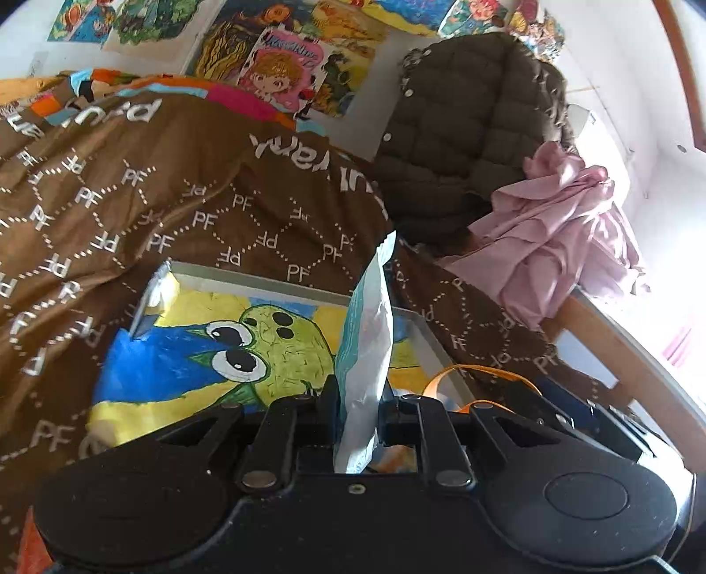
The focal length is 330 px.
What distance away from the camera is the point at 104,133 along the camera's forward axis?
340 mm

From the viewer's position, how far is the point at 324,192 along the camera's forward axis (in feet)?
1.778

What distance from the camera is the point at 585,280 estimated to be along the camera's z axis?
510 mm

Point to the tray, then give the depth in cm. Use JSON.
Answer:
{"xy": [424, 327], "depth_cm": 46.3}

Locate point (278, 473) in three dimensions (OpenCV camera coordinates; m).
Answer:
(-0.016, 0.035, 0.061)

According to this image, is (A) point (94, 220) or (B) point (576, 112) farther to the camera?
(B) point (576, 112)

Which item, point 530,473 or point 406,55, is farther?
point 406,55

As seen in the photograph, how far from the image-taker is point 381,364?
0.112 meters

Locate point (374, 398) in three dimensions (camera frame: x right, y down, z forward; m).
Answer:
(0.006, 0.032, 0.109)

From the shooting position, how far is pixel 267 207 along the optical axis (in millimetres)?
471

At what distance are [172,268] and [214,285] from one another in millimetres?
56

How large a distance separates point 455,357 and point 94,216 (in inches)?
20.51

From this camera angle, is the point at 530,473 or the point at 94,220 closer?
the point at 530,473

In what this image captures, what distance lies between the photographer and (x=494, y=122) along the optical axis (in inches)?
24.98

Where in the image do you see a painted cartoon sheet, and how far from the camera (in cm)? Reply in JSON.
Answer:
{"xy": [230, 349], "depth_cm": 32.2}

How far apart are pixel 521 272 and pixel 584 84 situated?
160.5 cm

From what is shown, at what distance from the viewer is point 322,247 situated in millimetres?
494

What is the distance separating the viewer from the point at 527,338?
42.2 cm

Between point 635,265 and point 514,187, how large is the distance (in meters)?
0.399

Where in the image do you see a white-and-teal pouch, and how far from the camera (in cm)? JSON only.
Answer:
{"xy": [369, 327], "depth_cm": 11.6}

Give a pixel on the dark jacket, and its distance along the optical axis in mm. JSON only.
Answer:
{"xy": [463, 115], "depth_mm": 665}
